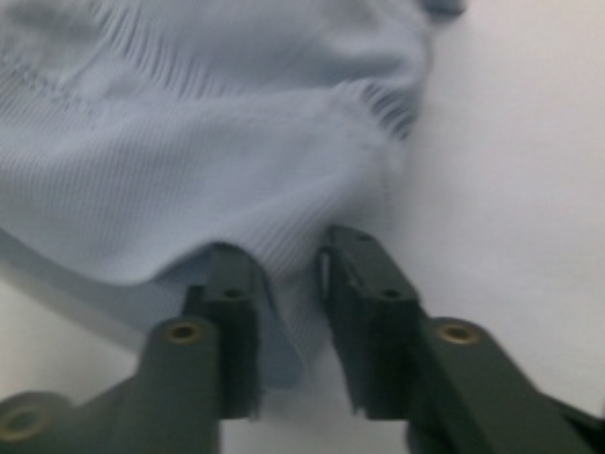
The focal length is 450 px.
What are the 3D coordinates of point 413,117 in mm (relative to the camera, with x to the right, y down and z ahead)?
(38, -37, 158)

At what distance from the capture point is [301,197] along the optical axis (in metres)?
0.102

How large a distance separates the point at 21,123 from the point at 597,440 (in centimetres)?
16.0

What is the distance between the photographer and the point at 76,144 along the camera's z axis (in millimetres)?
122

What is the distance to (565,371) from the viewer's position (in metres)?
0.140

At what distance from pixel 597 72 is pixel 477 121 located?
2.80 inches

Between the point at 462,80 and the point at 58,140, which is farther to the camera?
the point at 462,80

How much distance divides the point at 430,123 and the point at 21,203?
0.543 ft

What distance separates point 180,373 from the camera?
59mm

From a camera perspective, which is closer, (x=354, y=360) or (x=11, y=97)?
(x=354, y=360)

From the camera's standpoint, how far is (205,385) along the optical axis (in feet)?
0.188

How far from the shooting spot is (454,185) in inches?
7.19

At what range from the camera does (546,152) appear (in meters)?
0.195

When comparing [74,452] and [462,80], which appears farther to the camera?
[462,80]

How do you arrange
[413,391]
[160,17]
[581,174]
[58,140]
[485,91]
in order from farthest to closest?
1. [485,91]
2. [581,174]
3. [160,17]
4. [58,140]
5. [413,391]

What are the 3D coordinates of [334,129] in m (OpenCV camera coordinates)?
(0.008, -0.027, 0.124)

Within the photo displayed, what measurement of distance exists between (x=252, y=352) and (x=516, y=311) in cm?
10.7

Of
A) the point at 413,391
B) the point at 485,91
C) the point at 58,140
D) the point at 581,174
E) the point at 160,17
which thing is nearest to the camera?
the point at 413,391

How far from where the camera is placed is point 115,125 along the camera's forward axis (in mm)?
128

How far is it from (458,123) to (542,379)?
112 mm

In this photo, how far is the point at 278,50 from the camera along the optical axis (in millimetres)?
159

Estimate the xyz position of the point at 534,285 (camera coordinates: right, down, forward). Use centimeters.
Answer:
(7.7, 2.0, 15.7)

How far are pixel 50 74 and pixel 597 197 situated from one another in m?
0.206
